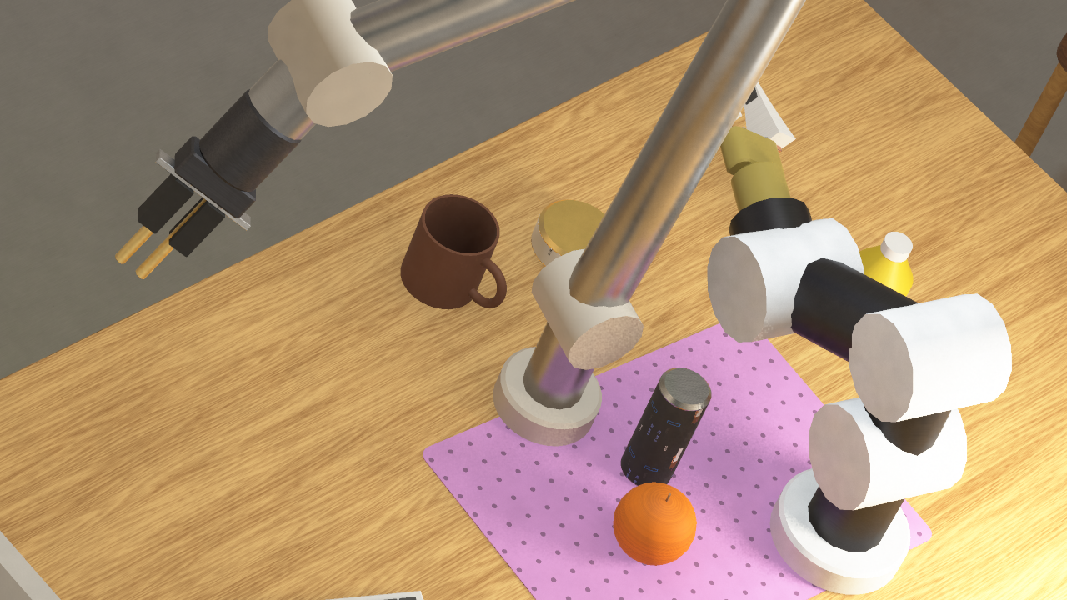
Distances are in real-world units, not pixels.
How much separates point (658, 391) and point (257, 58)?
1.789m

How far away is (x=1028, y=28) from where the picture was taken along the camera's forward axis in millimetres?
5984

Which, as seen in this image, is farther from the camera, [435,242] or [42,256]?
[42,256]

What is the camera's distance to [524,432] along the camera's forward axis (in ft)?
12.720

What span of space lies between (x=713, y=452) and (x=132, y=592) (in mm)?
645

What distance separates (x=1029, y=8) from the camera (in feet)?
19.734

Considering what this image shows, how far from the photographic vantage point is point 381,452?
3826mm

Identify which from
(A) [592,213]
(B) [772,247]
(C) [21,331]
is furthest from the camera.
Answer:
(C) [21,331]

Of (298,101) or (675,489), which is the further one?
(675,489)

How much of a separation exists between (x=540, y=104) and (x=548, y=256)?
155.5 centimetres

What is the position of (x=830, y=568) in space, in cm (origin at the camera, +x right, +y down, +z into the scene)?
(29.0, 26.2, 384.8)

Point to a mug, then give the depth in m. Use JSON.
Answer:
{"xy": [453, 254], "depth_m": 3.911}

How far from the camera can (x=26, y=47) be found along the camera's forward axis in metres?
5.359

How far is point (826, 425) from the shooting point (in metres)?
3.791

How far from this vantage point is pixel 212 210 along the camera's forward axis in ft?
11.154

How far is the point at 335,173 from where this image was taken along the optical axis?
5.370 m

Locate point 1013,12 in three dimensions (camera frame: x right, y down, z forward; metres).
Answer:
(0.729, -0.436, 5.998)

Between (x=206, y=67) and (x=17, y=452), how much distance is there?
1.794 m
